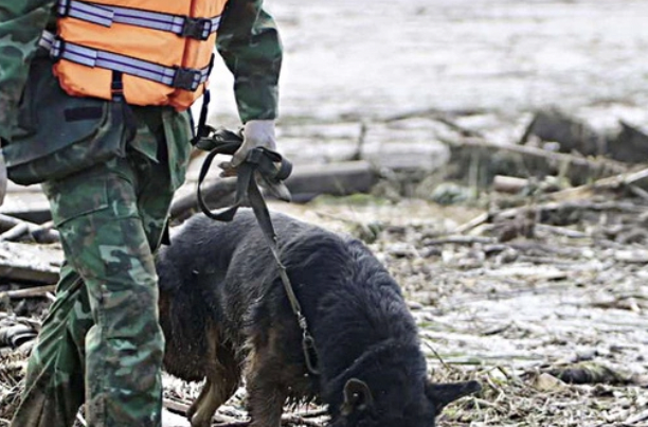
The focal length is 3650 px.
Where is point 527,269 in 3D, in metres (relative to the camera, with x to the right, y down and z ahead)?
(1.07, 0.30, 19.22)

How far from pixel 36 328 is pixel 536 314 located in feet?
12.7

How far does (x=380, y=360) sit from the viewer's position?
35.6 feet

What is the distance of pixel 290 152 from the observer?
25.1 m

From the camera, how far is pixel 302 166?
76.0 ft

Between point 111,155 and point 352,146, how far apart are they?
1566 cm

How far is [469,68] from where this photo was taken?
33765 mm

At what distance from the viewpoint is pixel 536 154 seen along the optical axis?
942 inches

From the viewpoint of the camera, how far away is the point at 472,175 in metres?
23.8

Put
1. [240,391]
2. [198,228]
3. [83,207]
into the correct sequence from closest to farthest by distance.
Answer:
[83,207] < [198,228] < [240,391]

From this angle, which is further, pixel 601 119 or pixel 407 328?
pixel 601 119

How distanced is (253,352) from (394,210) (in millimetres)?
11283

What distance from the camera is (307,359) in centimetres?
1096

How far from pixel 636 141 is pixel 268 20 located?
1333 centimetres

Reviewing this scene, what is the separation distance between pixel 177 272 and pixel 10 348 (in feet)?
6.72

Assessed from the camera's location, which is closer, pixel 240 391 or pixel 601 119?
pixel 240 391

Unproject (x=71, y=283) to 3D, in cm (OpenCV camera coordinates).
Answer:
(-74, 21, 1078)

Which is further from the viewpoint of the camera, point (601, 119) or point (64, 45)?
point (601, 119)

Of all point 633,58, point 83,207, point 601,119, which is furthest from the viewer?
point 633,58

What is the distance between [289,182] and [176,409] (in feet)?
30.9

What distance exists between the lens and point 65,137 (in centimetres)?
1011

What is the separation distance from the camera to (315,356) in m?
11.0

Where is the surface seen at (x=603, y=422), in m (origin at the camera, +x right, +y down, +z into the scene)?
(1.03, 0.77, 13.46)
